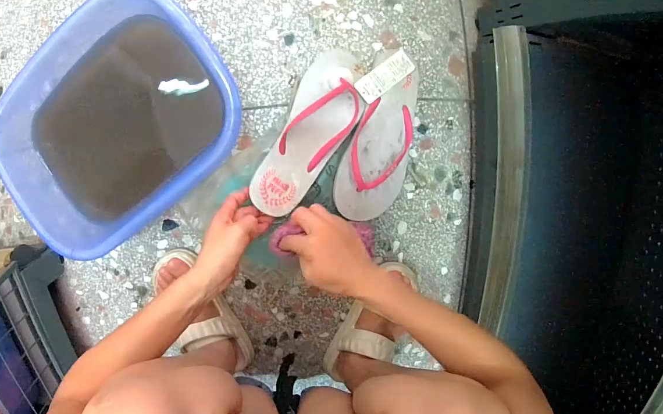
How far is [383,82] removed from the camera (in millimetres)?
477

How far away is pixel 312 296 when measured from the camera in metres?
0.601

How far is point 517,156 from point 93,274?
0.706 metres

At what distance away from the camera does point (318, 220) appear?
0.429 meters

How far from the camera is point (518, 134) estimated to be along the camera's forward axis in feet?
1.372

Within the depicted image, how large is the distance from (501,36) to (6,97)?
67.5cm

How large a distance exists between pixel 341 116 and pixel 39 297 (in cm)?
55.8

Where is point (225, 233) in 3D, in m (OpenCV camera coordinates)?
(-0.121, 0.031, 0.397)

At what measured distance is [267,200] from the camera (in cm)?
46.2

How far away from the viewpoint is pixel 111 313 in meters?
0.553

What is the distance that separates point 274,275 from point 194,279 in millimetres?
214

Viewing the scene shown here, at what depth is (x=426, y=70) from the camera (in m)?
0.523

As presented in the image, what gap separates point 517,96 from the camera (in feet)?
1.329

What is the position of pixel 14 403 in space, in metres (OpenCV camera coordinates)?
(-0.443, 0.285, 0.297)

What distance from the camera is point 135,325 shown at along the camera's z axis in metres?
0.318

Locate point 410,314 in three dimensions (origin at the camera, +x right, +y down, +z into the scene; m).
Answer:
(0.091, 0.119, 0.384)
